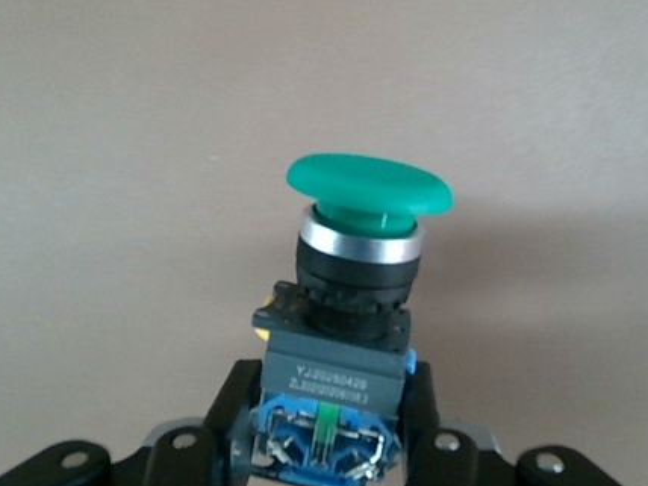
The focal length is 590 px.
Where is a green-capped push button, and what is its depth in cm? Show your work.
Position in the image: (367, 196)
Edges: (291, 185), (449, 208)
Size in pixels = sqrt((449 - 291)^2 + (208 - 185)^2) = 160 px
Real size: about 3.8 cm
Depth = focal length * real size / size in pixels = 590 * 3.8 / 160 = 14.0 cm
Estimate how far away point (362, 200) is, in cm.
13.2
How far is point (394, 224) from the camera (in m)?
0.135
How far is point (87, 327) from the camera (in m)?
0.338
